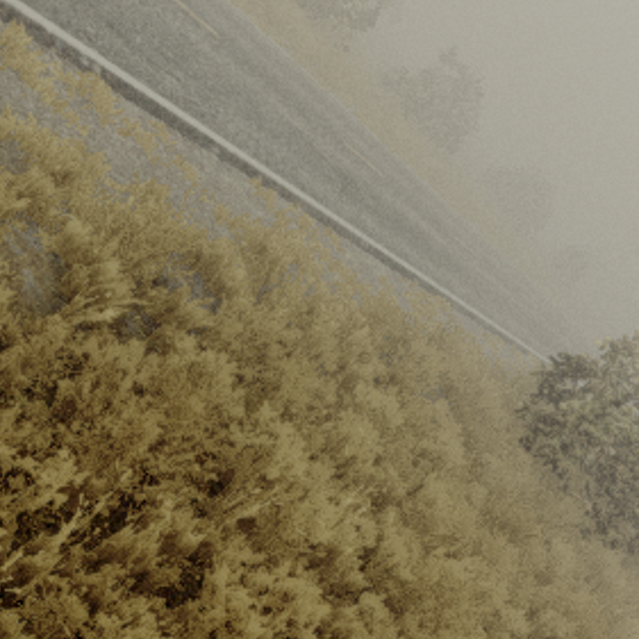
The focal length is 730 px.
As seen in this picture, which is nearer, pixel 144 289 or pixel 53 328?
pixel 53 328

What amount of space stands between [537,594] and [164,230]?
20.5ft

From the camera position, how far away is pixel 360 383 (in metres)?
7.49

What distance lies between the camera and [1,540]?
338cm

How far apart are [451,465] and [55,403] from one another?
5422mm

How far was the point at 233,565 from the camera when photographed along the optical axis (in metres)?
4.65

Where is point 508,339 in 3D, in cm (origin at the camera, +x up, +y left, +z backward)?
(-61, -476, -1855)

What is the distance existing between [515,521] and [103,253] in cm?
616

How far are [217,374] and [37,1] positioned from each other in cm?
496

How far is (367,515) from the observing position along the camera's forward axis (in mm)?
6385

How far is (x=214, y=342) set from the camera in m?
6.28

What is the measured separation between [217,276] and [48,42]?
3.02 metres

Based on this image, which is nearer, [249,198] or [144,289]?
[144,289]

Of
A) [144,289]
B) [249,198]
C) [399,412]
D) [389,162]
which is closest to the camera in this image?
[144,289]

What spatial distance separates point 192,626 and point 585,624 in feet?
20.6

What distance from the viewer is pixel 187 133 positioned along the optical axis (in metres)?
9.25

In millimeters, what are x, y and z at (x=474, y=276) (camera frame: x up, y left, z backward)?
(1019, -4055, -19535)

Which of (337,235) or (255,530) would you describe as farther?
(337,235)

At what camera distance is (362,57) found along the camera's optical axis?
33353 mm

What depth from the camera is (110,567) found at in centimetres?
355

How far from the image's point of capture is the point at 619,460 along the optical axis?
1244 cm

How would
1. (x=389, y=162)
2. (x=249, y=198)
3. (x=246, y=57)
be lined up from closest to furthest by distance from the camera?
1. (x=249, y=198)
2. (x=246, y=57)
3. (x=389, y=162)

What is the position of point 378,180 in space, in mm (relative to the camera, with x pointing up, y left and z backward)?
(2973, -1307, -16798)
